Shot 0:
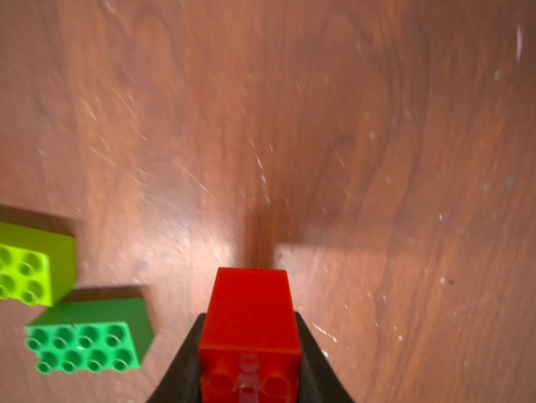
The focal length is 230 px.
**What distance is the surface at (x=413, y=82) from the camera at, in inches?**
4.3

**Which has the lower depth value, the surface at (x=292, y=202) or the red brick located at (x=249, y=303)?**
red brick located at (x=249, y=303)

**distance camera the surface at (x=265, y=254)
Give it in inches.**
5.1

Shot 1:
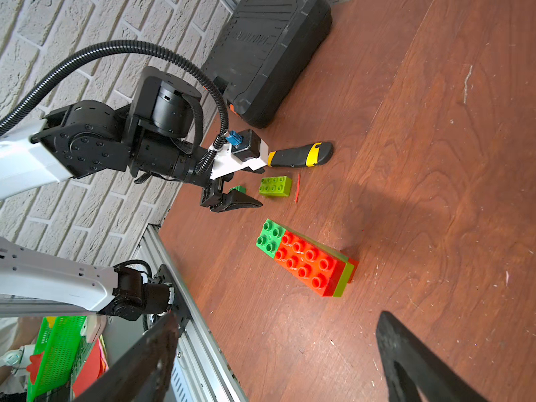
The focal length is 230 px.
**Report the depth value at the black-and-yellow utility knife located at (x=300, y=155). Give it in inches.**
15.9

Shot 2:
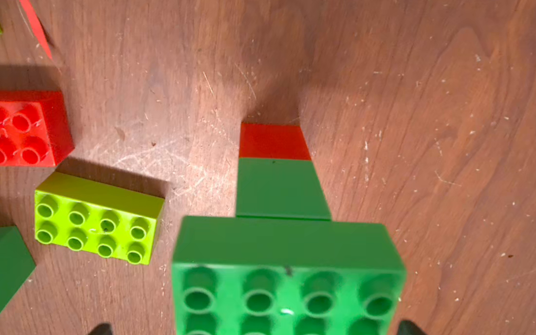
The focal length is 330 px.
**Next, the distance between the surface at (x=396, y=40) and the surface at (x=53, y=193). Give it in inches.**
7.4

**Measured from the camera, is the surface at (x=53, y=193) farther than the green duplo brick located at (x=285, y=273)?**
yep

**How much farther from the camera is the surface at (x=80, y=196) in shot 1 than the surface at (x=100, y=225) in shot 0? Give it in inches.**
20.3

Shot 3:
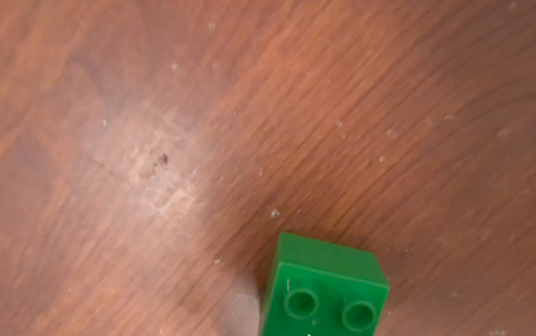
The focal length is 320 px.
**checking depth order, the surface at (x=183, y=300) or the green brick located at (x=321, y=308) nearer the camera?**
green brick located at (x=321, y=308)

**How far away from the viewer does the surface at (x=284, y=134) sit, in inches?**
3.8

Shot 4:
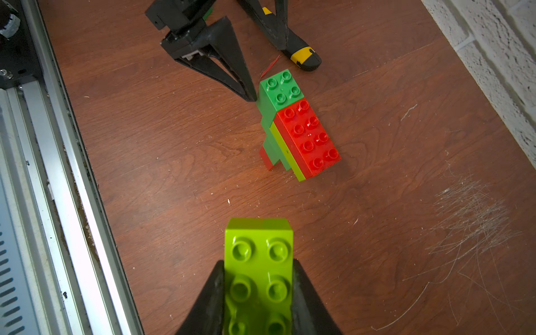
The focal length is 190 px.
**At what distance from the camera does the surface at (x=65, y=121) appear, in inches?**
10.6

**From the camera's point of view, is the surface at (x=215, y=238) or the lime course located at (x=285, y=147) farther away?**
surface at (x=215, y=238)

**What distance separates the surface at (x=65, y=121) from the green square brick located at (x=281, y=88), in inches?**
12.3

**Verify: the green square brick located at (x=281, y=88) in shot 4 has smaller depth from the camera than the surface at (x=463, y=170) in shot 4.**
yep

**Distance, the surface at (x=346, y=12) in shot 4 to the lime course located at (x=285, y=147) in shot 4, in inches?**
14.0

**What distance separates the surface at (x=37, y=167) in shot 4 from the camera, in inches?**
9.9

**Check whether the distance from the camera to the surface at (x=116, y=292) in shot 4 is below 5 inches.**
nope

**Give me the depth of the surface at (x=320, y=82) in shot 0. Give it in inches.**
4.2

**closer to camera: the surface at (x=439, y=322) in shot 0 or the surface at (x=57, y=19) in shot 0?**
surface at (x=57, y=19) in shot 0

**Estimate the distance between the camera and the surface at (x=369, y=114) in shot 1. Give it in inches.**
13.9

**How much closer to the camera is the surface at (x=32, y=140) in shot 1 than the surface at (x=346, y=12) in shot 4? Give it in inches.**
4.8

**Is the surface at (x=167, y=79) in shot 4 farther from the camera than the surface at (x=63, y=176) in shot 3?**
yep

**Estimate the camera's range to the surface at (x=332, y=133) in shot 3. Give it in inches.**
3.8

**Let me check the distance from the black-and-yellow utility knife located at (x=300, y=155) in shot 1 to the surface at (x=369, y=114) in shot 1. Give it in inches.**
5.1

